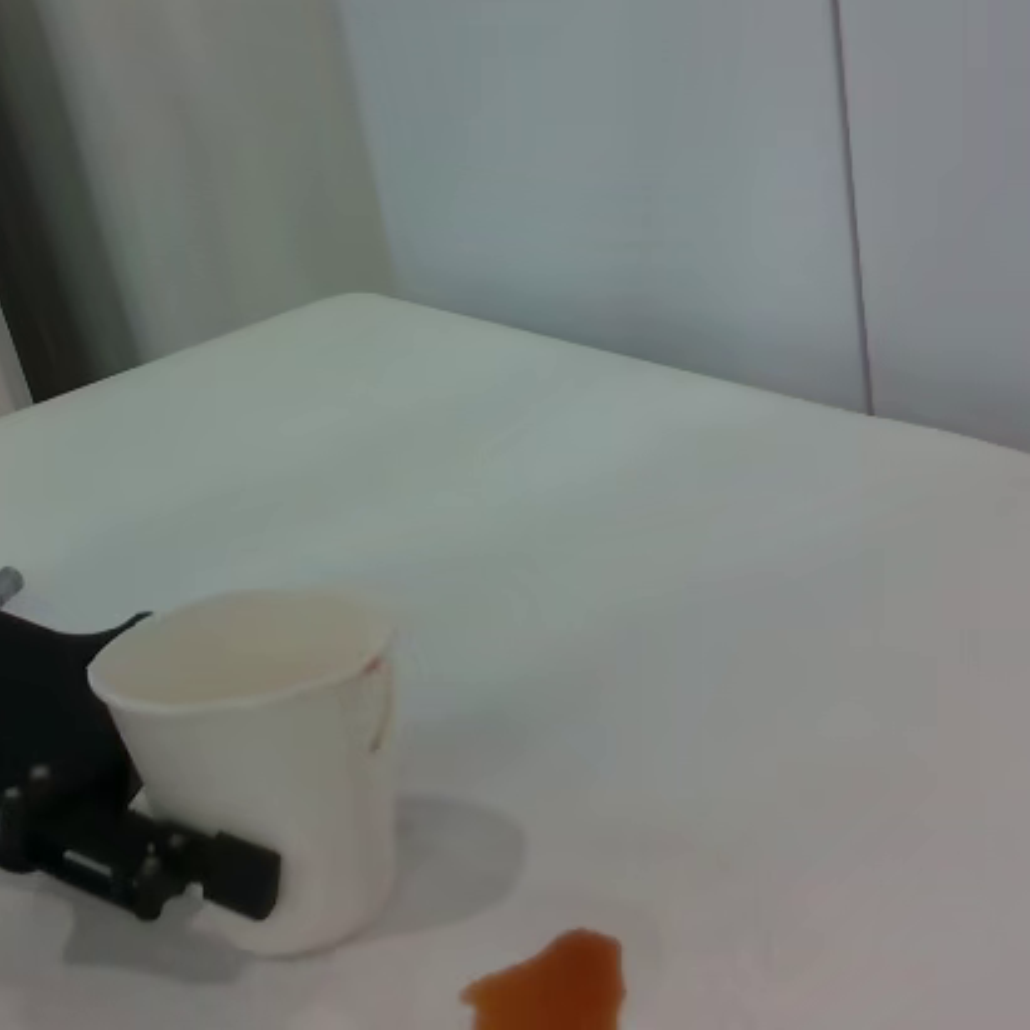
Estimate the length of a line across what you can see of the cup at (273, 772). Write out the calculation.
Physical size ≈ 6.5 cm
Opposite edges: (141, 776), (392, 770)
Apparent size = √((392 − 141)² + (776 − 770)²) = 251 px
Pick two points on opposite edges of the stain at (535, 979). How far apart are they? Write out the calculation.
Physical size ≈ 3.6 cm
Opposite edges: (477, 979), (622, 979)
Apparent size = 622 − 477 = 145 px
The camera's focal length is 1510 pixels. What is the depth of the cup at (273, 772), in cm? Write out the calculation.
Depth = focal length × physical size ÷ apparent size = 1510 × 6.5 ÷ 251 = 39.1 cm
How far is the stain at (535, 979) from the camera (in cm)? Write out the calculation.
Depth = focal length × physical size ÷ apparent size = 1510 × 3.6 ÷ 145 = 37.5 cm
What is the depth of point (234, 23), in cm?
136.6
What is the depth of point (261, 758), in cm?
37.3
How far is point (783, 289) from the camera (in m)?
0.680
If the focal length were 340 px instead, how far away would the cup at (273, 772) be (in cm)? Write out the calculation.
Depth = focal length × physical size ÷ apparent size = 340 × 6.5 ÷ 251 = 8.8 cm
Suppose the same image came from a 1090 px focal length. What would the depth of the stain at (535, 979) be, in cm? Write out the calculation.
Depth = focal length × physical size ÷ apparent size = 1090 × 3.6 ÷ 145 = 27.1 cm
